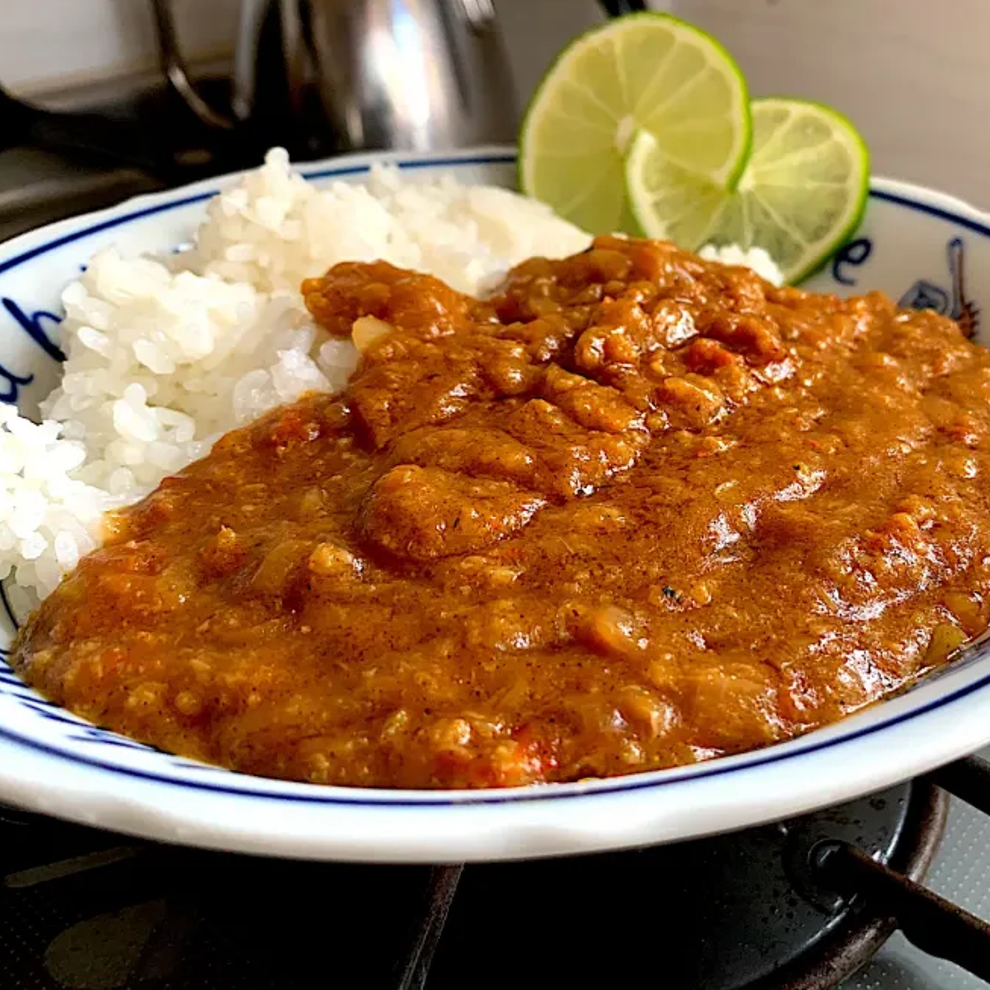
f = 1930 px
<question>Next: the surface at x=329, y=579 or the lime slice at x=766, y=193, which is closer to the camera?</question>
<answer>surface at x=329, y=579</answer>
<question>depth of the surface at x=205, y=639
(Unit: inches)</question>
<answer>10.6</answer>
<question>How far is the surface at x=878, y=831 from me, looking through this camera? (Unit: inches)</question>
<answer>11.3</answer>
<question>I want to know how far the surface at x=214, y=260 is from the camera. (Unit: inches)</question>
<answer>14.3</answer>
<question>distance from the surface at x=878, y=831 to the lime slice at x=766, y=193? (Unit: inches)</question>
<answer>5.9</answer>
